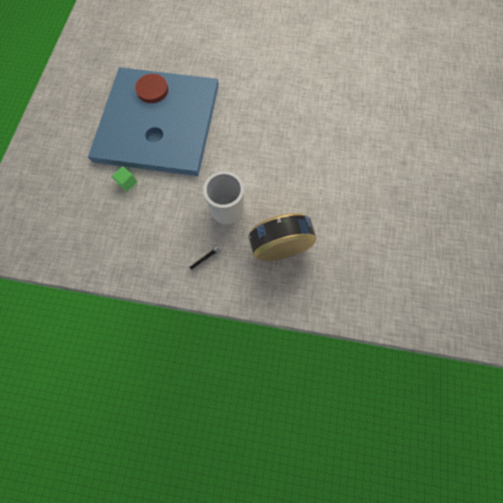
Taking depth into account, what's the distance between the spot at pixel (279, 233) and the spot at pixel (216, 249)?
~110 mm

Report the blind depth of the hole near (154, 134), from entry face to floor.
~13 mm

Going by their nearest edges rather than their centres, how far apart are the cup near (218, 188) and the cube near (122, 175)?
~120 mm

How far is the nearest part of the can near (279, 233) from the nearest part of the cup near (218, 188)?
~38 mm

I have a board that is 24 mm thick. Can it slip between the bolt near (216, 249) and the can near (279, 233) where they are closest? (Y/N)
Y

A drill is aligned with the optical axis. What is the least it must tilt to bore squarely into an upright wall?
~73°

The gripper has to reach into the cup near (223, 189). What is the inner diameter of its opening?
~45 mm

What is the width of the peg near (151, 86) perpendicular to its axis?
~52 mm

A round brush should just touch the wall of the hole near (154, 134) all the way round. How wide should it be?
~29 mm

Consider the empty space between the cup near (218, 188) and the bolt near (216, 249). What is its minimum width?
~36 mm

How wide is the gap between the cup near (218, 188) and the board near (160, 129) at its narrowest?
~46 mm

